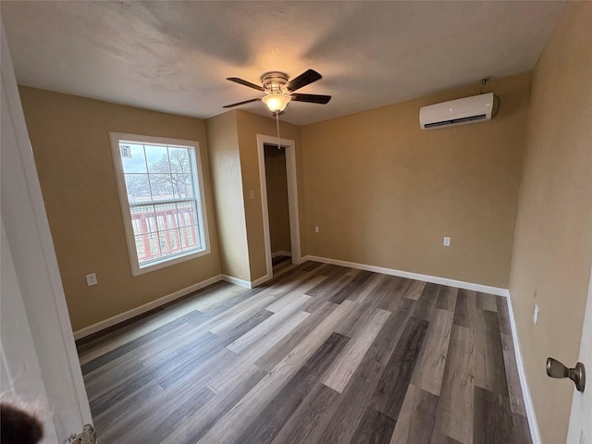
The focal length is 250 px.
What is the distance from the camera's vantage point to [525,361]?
1.66m

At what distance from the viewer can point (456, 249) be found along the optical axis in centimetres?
300

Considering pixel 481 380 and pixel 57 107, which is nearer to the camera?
pixel 481 380

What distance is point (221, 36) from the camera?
1.59m

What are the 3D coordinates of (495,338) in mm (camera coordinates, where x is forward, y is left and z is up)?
(2133, -1729, -1007)

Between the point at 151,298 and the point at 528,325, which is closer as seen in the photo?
the point at 528,325

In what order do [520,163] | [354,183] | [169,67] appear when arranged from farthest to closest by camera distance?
[354,183] → [520,163] → [169,67]

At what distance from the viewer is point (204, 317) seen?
2693 millimetres

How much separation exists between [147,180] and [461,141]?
12.0ft

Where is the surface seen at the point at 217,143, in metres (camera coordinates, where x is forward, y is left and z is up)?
(3.32, 1.06, 1.06)

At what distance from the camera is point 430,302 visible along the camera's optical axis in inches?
108

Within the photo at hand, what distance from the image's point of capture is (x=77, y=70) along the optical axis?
1890 mm

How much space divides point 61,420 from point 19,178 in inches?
16.8

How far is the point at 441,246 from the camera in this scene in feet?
10.2

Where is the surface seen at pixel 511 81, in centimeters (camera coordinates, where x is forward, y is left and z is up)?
(244, -213, 139)

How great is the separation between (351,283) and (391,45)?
2.64 metres

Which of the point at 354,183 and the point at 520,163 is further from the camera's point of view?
the point at 354,183

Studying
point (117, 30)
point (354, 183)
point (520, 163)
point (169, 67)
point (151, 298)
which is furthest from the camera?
point (354, 183)

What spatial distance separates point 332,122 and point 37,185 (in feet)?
12.2

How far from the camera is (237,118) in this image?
306cm

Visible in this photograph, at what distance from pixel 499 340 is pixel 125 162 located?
4.05 meters

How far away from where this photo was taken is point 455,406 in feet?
5.04

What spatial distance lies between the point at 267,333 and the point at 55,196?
2339mm
